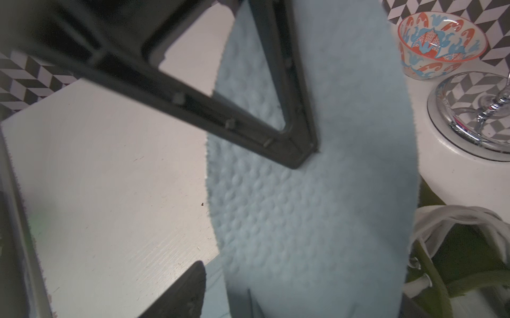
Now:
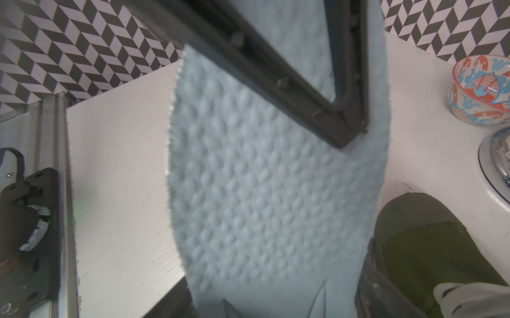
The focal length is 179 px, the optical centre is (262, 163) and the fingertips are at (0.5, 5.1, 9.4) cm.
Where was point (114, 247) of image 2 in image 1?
[83, 256]
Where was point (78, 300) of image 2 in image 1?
[53, 316]
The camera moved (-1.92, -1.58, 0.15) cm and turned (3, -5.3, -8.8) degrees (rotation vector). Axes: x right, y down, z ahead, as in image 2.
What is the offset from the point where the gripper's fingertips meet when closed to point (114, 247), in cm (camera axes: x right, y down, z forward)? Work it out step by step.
Match in image 1: (83, 256)
Lens distortion: small, but non-square pixels can throw off triangulation
Depth by eye ≈ 23.3 cm
Right of the camera ≈ -19.4 cm
Down from the camera ≈ 10.3 cm
Offset = (right, down, depth) - fingertips = (-19.4, 10.3, 23.3) - (0.5, 5.1, 9.4) = (-19.9, 5.2, 13.9) cm
If I closed now, would that point be between the fingertips? no
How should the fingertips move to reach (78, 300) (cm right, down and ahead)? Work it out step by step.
Match in image 1: (53, 316)
Lens distortion: small, but non-square pixels can throw off triangulation
Depth by eye ≈ 20.8 cm
Right of the camera ≈ -21.5 cm
Down from the camera ≈ 14.9 cm
Offset = (right, down, depth) - fingertips = (-21.5, 14.9, 20.8) - (0.5, 5.1, 9.4) = (-22.0, 9.8, 11.4) cm
If I closed now, would that point be between the fingertips? no
